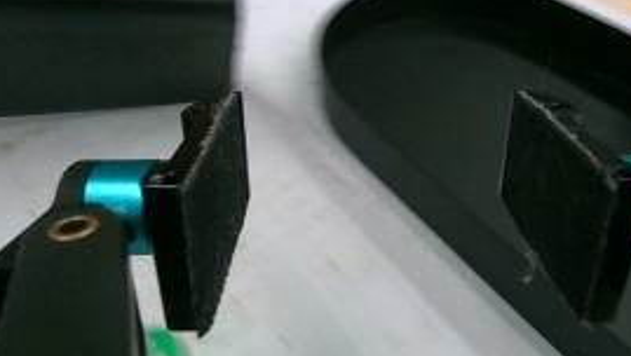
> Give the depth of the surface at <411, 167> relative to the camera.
20.4 centimeters, roughly.
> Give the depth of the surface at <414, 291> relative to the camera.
19.6 centimeters, roughly.
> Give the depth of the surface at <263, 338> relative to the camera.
18.6 centimeters, roughly.
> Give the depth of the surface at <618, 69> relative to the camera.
26.5 centimeters, roughly.
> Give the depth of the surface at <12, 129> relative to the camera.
26.9 centimeters, roughly.
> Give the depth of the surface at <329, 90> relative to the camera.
23.8 centimeters, roughly.
